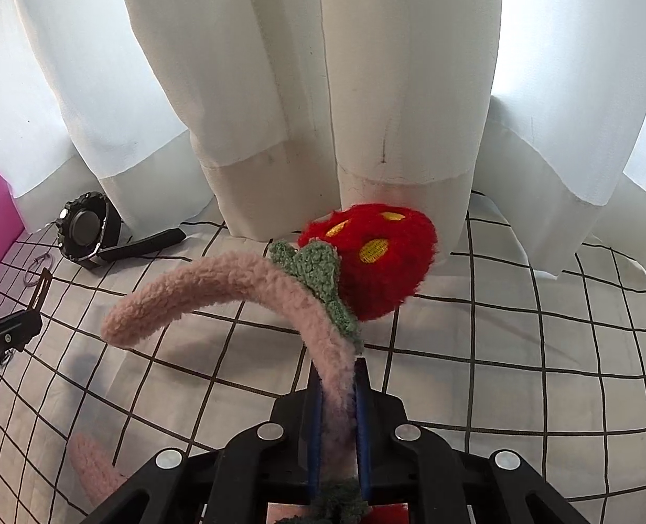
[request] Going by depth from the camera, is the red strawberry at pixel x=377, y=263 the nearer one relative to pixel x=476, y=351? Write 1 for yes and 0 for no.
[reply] 1
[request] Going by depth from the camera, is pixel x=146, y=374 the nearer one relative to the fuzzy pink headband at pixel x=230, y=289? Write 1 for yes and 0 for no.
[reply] 0
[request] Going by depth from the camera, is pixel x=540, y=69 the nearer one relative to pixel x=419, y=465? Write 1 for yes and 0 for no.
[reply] 0
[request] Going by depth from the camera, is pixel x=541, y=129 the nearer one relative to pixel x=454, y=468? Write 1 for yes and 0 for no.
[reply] 0
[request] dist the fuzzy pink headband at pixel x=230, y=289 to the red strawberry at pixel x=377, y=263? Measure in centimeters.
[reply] 6.3 centimeters
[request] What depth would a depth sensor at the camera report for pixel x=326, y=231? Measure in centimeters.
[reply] 14.5 centimeters
